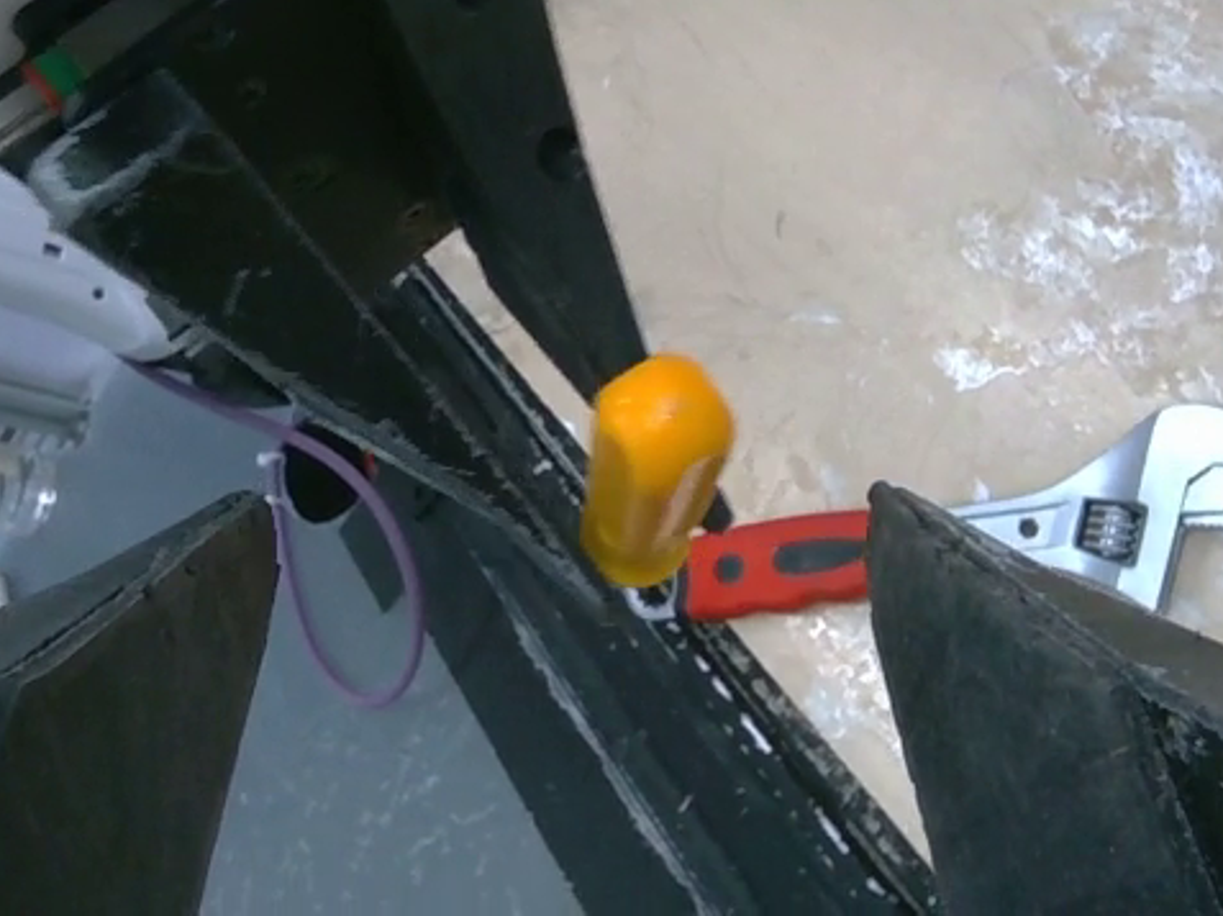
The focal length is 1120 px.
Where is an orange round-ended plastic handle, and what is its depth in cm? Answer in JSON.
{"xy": [660, 447], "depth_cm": 13.4}
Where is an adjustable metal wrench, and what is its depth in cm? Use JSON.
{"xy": [1196, 473], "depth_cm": 34.7}
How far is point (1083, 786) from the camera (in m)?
0.080
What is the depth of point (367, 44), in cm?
15.6
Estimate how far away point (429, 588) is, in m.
0.571
